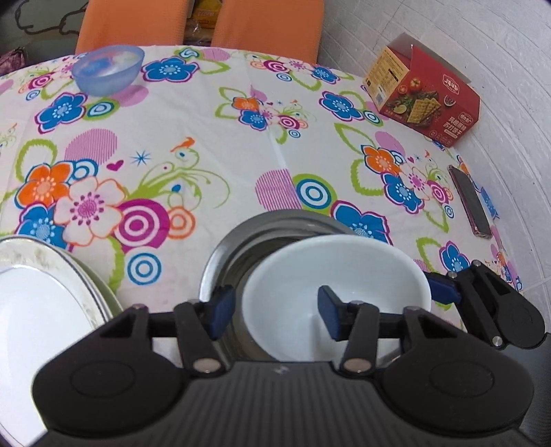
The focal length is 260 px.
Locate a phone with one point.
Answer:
[470,203]

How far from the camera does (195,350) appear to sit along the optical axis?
0.066 meters

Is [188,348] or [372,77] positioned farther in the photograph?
[372,77]

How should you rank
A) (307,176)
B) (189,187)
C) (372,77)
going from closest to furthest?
(189,187), (307,176), (372,77)

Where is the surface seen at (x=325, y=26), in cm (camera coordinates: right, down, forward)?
(18.6, -91.6, 88.6)

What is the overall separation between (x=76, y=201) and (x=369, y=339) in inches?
9.43

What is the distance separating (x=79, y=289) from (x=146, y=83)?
0.928 feet

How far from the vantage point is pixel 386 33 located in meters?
0.609

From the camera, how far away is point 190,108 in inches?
10.56

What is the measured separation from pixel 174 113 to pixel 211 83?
0.091 m

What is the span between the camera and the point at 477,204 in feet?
1.324

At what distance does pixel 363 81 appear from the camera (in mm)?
484

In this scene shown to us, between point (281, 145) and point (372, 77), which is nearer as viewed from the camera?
point (281, 145)

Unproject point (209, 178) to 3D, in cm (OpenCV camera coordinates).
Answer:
(-7.1, -4.8, 23.1)

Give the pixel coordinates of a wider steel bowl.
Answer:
[241, 234]

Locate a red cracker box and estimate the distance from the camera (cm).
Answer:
(427, 93), 37.3 cm

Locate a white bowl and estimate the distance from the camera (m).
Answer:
(344, 275), 0.160 m

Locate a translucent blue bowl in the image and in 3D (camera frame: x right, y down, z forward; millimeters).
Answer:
(107,71), at (-260, -231, 253)

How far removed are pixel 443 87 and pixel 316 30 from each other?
1.916 feet

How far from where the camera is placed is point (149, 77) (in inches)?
10.75

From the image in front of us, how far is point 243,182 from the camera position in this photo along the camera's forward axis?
9.53 inches

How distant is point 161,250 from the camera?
18.4 centimetres
